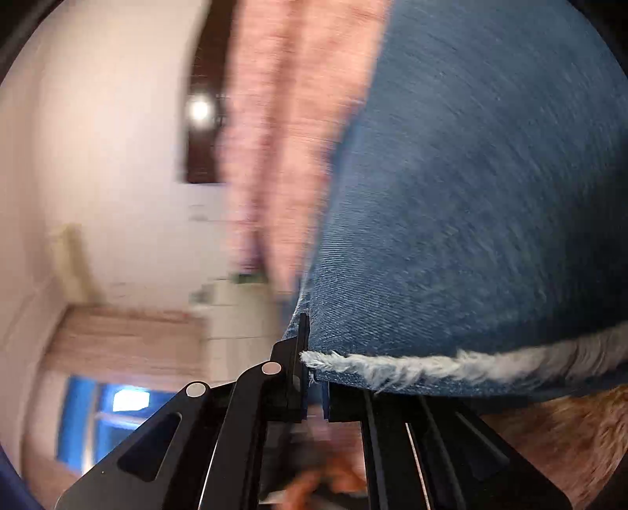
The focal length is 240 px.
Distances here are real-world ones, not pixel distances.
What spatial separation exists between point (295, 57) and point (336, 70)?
12.39 inches

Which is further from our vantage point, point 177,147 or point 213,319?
point 213,319

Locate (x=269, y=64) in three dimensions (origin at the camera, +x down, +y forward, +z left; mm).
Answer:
(-602, 542, 135)

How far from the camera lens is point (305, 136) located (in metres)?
0.352

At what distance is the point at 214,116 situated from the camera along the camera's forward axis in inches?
55.24

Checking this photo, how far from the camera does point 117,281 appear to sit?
1.931 meters

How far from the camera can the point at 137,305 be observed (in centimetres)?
213.5

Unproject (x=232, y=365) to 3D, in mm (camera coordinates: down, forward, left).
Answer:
(735, 1577, 586)

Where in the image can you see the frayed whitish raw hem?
[451,369]

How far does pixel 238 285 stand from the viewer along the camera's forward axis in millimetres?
2122

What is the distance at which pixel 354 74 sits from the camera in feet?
0.631

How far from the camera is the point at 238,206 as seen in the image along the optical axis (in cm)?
83.1

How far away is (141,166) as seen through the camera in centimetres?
149.4

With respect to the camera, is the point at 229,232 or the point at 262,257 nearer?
the point at 262,257

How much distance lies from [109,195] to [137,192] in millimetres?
334

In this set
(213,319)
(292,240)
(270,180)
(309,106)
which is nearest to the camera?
(309,106)

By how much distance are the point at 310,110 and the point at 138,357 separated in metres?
2.429

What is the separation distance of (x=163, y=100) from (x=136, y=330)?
2.138m
